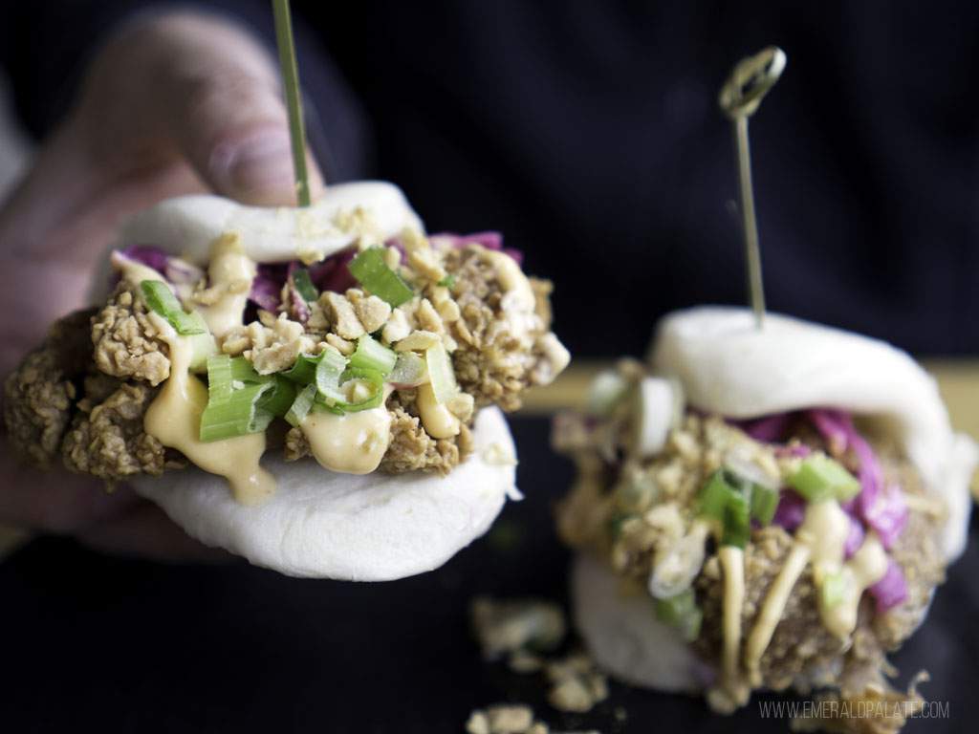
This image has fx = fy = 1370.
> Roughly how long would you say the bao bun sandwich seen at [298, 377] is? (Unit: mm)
105 millimetres
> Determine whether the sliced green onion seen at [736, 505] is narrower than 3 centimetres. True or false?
True
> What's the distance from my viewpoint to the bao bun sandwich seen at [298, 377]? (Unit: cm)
26 centimetres
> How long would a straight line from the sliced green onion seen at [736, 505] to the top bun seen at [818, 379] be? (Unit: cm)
4 centimetres
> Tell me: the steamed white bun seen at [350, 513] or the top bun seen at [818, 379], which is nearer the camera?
The steamed white bun
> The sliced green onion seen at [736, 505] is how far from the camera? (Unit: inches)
12 inches
